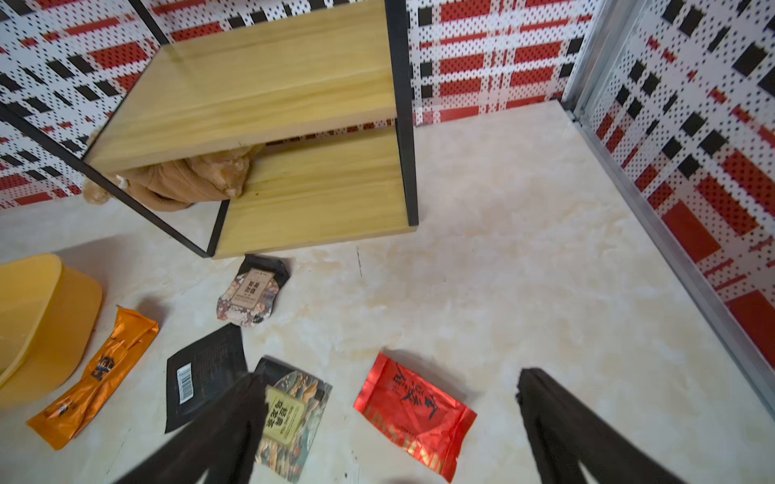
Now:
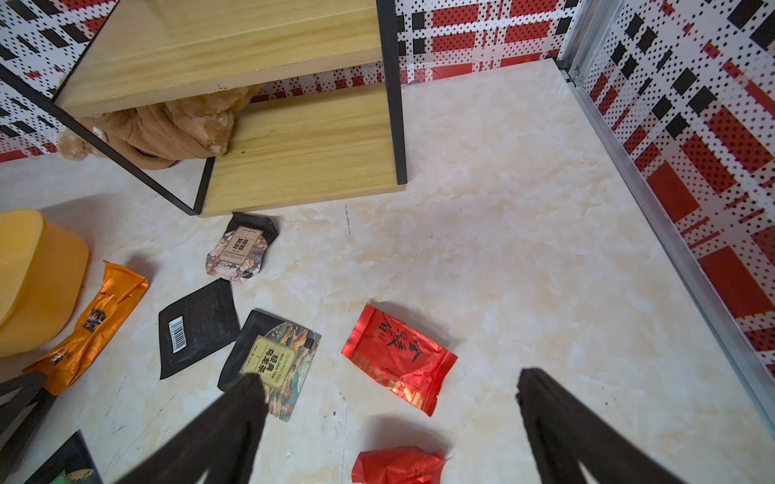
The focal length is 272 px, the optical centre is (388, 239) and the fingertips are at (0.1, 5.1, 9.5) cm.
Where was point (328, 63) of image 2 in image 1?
[343, 120]
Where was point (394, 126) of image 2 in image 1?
[404, 169]
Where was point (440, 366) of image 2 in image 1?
[458, 424]
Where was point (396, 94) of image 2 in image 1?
[407, 139]
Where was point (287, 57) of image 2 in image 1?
[305, 115]
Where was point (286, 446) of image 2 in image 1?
out of view
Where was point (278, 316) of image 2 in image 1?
[288, 364]
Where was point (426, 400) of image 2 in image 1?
[445, 463]
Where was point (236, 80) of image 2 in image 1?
[256, 137]
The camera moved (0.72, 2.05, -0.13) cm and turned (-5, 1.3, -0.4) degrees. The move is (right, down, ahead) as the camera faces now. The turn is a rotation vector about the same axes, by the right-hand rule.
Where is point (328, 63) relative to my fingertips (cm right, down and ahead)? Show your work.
In image 1: (343, 120)
Lens distortion: small, but non-square pixels can throw off triangulation
Depth ≈ 22.8 cm
Right of the camera ≈ -5.1 cm
Down from the camera ≈ -13.8 cm
Offset = (right, down, depth) − fingertips = (-5.1, -13.8, 22.8) − (0.1, 5.1, 9.5) = (-5.2, -18.9, 13.3) cm
Between the fingers? no
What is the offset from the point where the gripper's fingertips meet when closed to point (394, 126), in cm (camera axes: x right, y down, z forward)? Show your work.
In image 1: (404, 169)
Lens distortion: small, but non-square pixels can throw off triangulation
Depth ≈ 27.6 cm
Right of the camera ≈ 0.6 cm
Down from the camera ≈ -10.6 cm
Offset = (right, down, depth) − fingertips = (0.6, -10.6, 27.6) − (0.1, 5.1, 9.5) = (0.5, -15.7, 18.1) cm
Between the fingers? no
